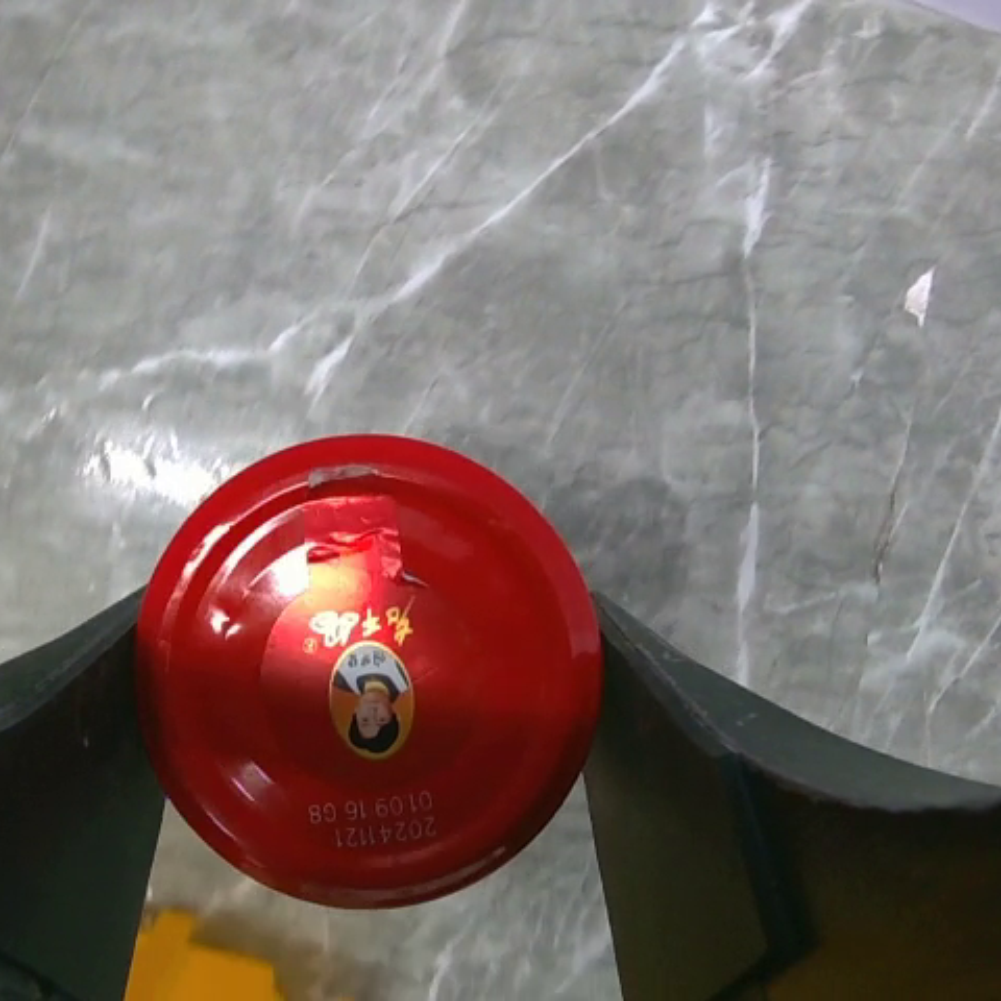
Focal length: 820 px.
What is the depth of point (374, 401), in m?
0.250
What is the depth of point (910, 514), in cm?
25.5
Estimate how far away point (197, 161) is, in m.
0.249
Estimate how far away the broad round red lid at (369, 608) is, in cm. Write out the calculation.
Actual size ≈ 6.4 cm
Edge pixels: (369, 436), (369, 906)
Size in pixels = 906 - 436 = 470 px
Distance from the camera = focal length * actual size / size in pixels = 820 * 6.4 / 470 = 11.2 cm
